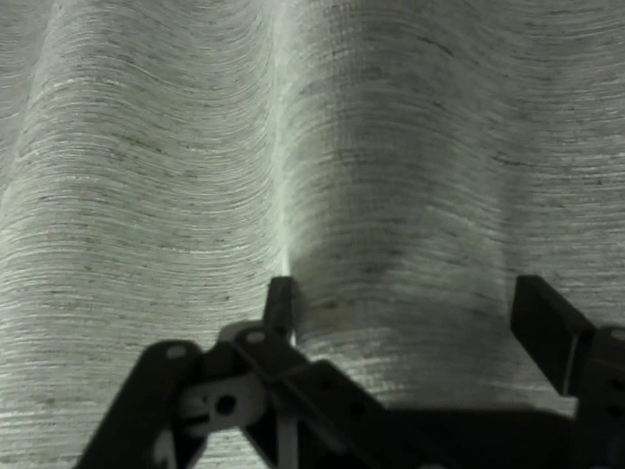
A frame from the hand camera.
How far does the camera sit from the spot at pixel (339, 88)? [cm] Leave out the unit. -> 17.6
The spot at pixel (392, 266) is how far from the camera? [cm] Leave out the unit. -> 15.6
Say the depth of the spot at pixel (460, 450). [cm] Leave out the unit. -> 8.5
What depth does the camera see the spot at pixel (155, 354) at? [cm] Leave out the unit. -> 11.0
How far does the spot at pixel (145, 451) lie from the point of view of this shot? [cm] Leave out the unit. -> 8.2
